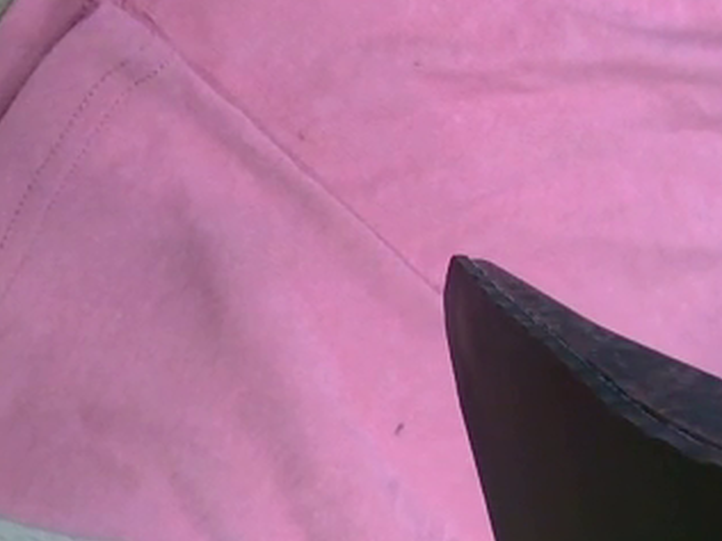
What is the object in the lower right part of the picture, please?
A dark, pointed gripper finger

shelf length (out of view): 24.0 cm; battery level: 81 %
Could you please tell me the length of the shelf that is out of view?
The shelf is 24.0 cm long.

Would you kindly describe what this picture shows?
A close-up of pink fabric with a seam and lines of stitching, with a dark, pointed gripper finger reaching in from the lower right.

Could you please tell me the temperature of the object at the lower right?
Can't tell from the photo.

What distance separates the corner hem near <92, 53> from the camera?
It's roughly 194 mm from the lens.

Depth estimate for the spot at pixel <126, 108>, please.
I'd say 204 mm.

